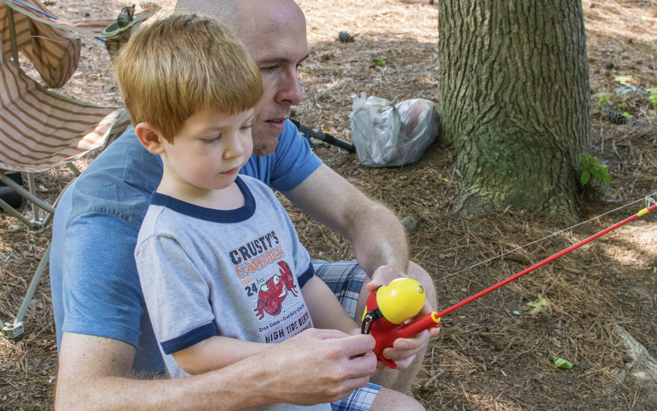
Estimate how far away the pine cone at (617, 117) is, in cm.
425.0
